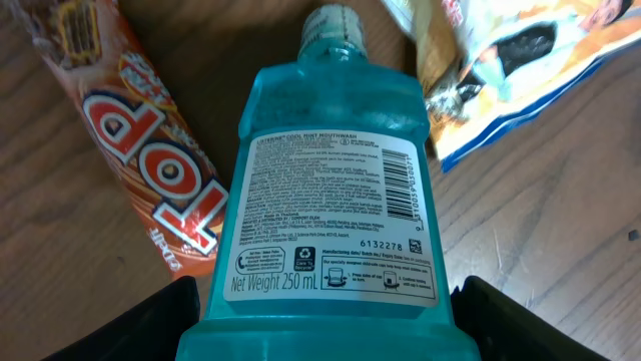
- Give the depth of the spot at (549, 36) relative to the camera.
[1] 137 millimeters
[2] 89 millimeters
- [1] 137 millimeters
- Give the depth of the spot at (437, 101) relative to the camera.
[1] 102 millimeters
[2] 65 millimeters
[3] 161 millimeters
- [3] 161 millimeters
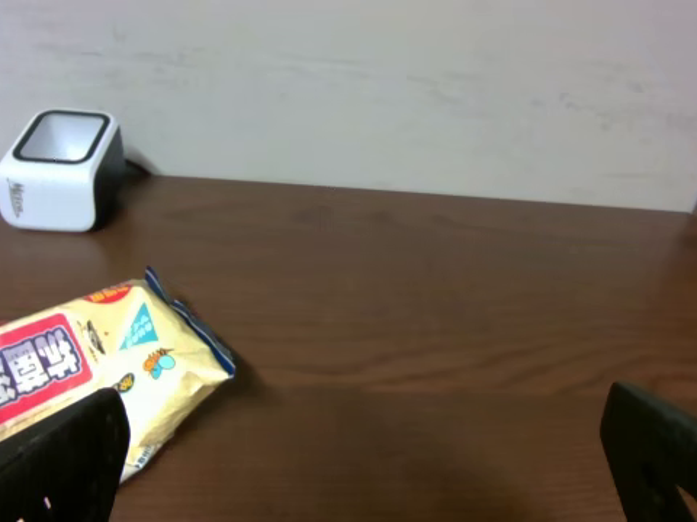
- Give the depth of the spot at (591, 25) relative to the camera.
[1] 1685 millimeters
[2] 541 millimeters
[3] 307 millimeters
[4] 955 millimeters
- [2] 541 millimeters
- Give the depth of the spot at (201, 235) relative to the camera.
[1] 894 millimeters
[2] 481 millimeters
- [2] 481 millimeters
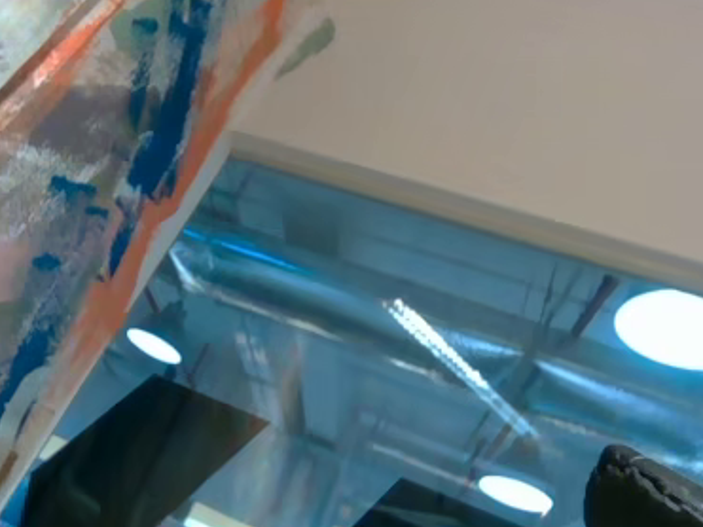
- Give the depth of the spot at (146, 19) relative to the camera.
[1] 816 millimeters
[2] 467 millimeters
[3] 267 millimeters
- [1] 816 millimeters
- Give the depth of the spot at (423, 141) relative to the camera.
[1] 2400 millimeters
[2] 597 millimeters
[3] 1197 millimeters
- [3] 1197 millimeters
